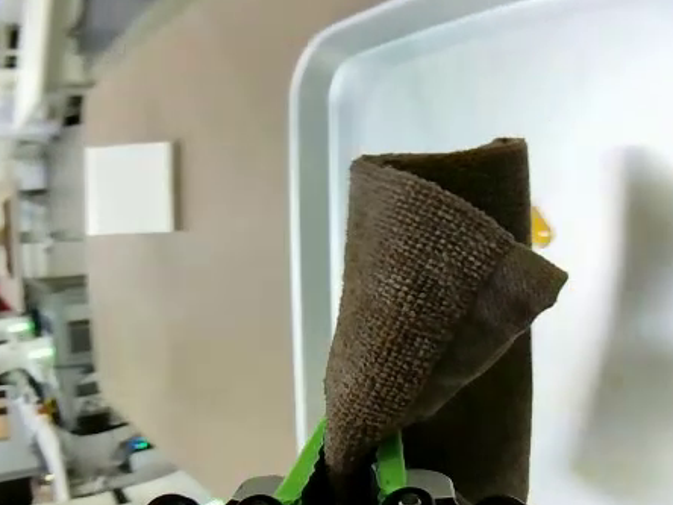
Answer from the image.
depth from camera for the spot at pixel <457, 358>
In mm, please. Roughly 114 mm from the viewpoint.
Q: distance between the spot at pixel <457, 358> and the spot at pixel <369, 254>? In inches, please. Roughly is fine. Around 1 in, point to point.
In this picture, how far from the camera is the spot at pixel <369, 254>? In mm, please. The spot at pixel <369, 254> sits about 115 mm away.
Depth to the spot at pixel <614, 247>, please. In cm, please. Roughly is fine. 24 cm.
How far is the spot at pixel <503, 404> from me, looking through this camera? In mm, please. 139 mm.
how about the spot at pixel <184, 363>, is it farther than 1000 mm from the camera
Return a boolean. False
